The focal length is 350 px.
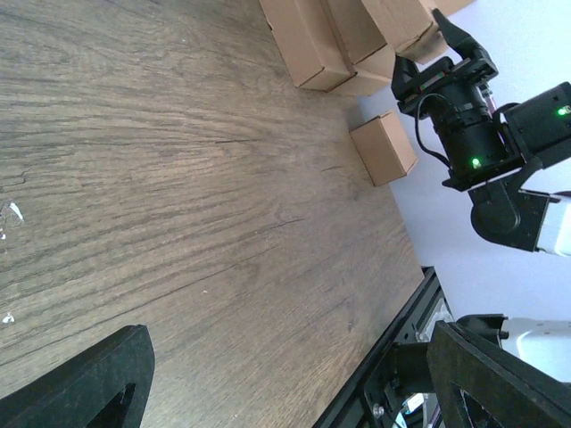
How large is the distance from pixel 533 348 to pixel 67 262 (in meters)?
0.438

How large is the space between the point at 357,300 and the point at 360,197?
180 mm

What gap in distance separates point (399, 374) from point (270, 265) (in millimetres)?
241

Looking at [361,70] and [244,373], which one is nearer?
[244,373]

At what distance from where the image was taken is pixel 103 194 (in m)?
0.254

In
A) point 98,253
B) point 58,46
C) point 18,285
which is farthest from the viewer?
point 58,46

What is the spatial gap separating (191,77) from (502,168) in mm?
341

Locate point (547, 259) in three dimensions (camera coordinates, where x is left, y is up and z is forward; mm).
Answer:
(-474, -79, 634)

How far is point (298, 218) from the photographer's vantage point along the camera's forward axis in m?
0.428

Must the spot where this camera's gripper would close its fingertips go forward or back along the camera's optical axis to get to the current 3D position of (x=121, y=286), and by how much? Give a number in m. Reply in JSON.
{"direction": "forward", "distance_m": 0.148}

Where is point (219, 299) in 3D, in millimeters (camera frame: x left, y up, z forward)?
(60, -71, 304)

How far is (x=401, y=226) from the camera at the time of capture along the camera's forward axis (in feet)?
2.244

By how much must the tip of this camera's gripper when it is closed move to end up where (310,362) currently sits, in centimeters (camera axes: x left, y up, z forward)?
(-2.1, -11.8, 27.2)

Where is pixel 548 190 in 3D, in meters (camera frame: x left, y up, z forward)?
(-0.457, 0.047, 0.610)

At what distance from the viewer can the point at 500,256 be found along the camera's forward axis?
674 millimetres

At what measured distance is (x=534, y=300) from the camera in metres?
0.659

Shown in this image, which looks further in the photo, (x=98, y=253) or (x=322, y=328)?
(x=322, y=328)

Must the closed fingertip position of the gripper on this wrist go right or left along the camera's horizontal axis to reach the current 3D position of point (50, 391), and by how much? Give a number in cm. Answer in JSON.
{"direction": "left", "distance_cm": 4.1}

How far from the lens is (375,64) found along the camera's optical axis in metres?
0.589

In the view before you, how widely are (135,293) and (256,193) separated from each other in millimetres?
173

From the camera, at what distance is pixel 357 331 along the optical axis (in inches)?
17.80

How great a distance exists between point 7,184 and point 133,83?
13.9 centimetres

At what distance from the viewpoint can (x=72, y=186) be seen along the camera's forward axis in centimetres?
23.9

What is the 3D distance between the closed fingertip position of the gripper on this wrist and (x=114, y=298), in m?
0.188

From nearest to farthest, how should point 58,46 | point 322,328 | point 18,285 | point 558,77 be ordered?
point 18,285
point 58,46
point 322,328
point 558,77

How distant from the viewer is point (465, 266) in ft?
2.334

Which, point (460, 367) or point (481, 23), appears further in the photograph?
point (481, 23)
